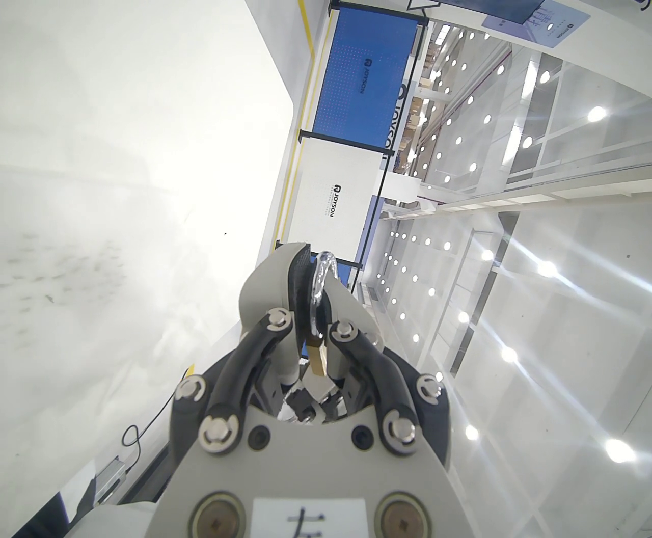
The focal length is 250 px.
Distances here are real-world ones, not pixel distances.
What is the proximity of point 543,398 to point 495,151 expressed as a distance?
13.742 ft

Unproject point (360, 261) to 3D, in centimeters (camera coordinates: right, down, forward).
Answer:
(61.3, -12.7, 346.9)

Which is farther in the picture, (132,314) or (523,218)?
(523,218)

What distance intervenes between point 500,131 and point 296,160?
386.5 cm

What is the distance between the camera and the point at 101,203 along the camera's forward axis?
0.201 metres

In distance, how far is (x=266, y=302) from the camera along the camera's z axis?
0.341 ft

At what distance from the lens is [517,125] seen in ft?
12.838

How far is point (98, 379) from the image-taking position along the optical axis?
9.94 inches

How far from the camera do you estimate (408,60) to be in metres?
2.895

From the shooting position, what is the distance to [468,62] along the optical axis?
5016mm

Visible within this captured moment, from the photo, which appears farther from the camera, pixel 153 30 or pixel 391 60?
pixel 391 60

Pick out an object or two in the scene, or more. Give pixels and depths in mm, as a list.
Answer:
- silver shackle [324,269]: 116 mm

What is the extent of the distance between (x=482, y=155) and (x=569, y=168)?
1907 millimetres

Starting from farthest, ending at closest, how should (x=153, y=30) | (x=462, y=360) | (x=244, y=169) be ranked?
(x=462, y=360)
(x=244, y=169)
(x=153, y=30)

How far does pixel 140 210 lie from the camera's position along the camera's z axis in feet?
0.803

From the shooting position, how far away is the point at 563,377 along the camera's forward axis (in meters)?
3.139

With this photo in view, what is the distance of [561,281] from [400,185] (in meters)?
3.228

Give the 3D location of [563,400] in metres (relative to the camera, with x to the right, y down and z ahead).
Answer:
(3.380, 1.798, 3.061)
